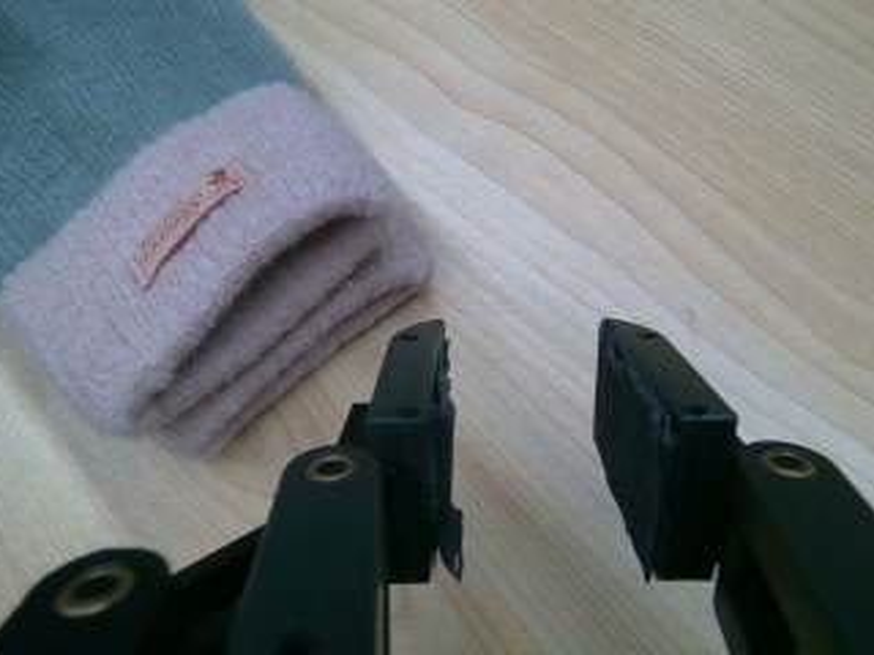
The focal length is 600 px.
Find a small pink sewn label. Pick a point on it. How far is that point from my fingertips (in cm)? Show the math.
Where the fingertips would meet: pixel (518, 361), depth ≈ 11.2 cm
Small pink sewn label: pixel (228, 178), depth ≈ 12.7 cm
Ahead = object depth - fingertip depth = 12.7 - 11.2 = 1.5 cm
Right of the fingertips ≈ -6.1 cm
Down from the fingertips ≈ -3.8 cm
Distance = sqrt(ahead^2 + right^2 + down^2) = sqrt(1.5^2 + (-6.1)^2 + (-3.8)^2) = 7.3 cm
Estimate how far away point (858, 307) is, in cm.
16.0
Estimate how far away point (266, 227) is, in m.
0.121
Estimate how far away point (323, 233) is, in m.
0.133
